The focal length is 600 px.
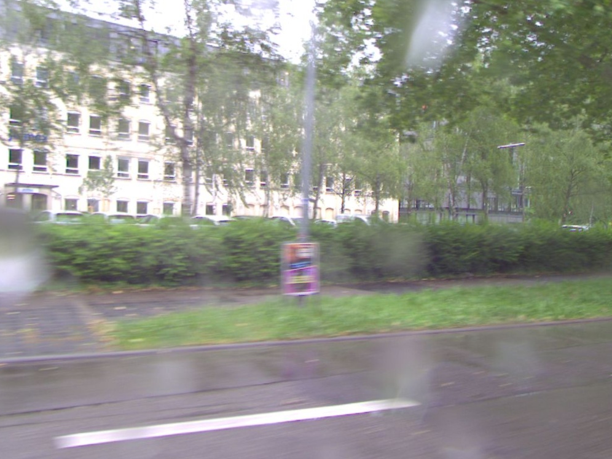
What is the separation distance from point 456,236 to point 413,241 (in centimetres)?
200

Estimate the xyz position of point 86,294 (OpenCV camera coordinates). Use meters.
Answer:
(-4.47, 1.26, 12.02)

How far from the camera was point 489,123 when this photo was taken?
4507 cm

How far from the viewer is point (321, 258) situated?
16.1 metres

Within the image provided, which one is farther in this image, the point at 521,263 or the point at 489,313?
the point at 521,263

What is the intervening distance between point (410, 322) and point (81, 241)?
22.8ft

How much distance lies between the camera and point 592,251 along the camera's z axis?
24501 millimetres

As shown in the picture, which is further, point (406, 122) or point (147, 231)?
point (406, 122)

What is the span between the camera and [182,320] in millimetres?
8799

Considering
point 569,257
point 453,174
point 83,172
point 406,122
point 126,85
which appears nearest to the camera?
point 126,85

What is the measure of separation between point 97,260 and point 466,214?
13.1 metres

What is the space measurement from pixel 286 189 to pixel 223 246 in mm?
43605

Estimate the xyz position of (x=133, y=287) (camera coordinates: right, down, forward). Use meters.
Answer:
(-3.76, 1.20, 12.90)

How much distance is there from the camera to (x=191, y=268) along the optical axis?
1388cm

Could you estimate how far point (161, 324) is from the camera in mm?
8705

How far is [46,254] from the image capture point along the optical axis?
40.1ft

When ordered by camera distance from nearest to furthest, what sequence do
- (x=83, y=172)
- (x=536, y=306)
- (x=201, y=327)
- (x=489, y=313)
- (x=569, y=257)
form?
(x=201, y=327)
(x=489, y=313)
(x=536, y=306)
(x=569, y=257)
(x=83, y=172)

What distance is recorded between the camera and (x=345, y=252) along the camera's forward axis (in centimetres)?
1679

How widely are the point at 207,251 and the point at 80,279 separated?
9.76 feet

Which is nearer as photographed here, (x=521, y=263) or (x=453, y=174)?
(x=521, y=263)

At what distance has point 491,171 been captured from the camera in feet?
160

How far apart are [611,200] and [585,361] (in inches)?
1957

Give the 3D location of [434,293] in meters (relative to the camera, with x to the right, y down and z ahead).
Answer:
(2.63, 1.26, 12.72)
